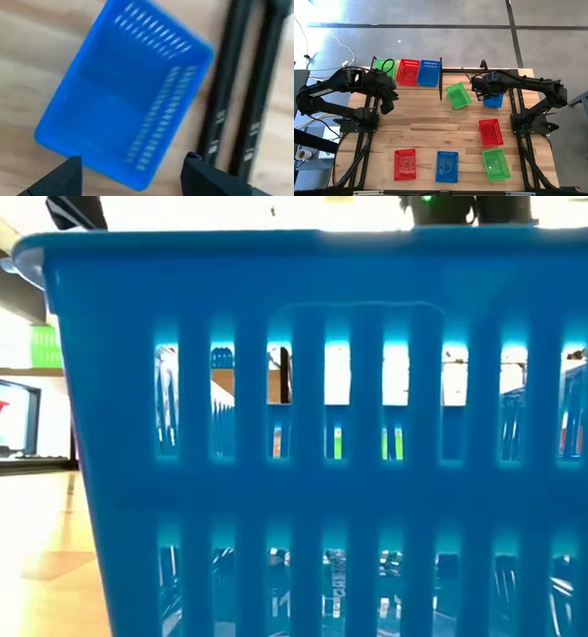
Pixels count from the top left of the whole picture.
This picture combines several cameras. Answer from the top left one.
[request] What's the approach distance from the fingertips to the blue basket at (x=123, y=88)?
[reply] 192 millimeters
